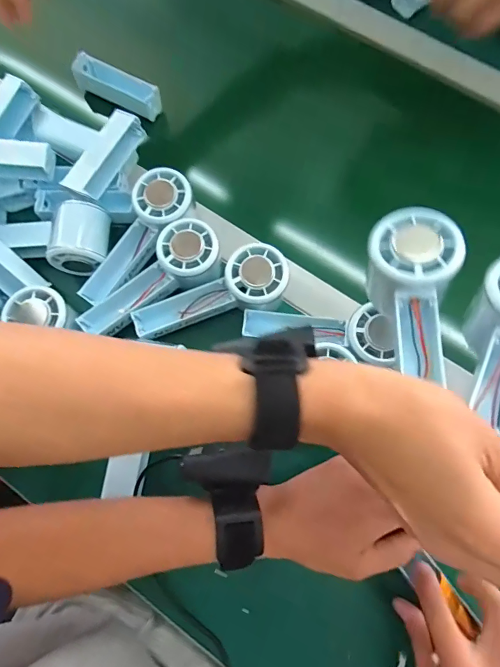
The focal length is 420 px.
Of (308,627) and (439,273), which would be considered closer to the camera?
(439,273)

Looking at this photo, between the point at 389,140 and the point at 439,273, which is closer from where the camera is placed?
the point at 439,273

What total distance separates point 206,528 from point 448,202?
70.3cm

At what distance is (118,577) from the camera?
0.973ft

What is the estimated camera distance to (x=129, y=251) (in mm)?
424

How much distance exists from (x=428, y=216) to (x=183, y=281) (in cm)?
23.0

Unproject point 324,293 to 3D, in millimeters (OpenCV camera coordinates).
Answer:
(77, -41, 432)

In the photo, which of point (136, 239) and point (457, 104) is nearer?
point (136, 239)

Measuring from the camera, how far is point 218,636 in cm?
36.0

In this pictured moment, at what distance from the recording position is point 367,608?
370mm

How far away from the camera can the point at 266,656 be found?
36.0 cm

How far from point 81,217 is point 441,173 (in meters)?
0.621

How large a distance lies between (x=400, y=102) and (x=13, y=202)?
61.8cm

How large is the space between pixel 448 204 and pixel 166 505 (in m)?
0.713

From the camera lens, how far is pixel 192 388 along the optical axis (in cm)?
21.8

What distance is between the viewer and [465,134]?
68.2 centimetres

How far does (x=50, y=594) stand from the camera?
0.288m

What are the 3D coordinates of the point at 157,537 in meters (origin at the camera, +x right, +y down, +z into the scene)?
(-0.067, 0.147, 0.303)

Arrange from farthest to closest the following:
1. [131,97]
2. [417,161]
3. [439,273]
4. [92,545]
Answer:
[417,161]
[131,97]
[92,545]
[439,273]

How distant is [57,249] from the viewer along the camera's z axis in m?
0.393

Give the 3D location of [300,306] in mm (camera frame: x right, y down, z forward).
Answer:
(52, -28, 430)

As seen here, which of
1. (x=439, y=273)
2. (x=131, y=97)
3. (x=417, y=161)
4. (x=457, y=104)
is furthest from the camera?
(x=417, y=161)

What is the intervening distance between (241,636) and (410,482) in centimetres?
26.3
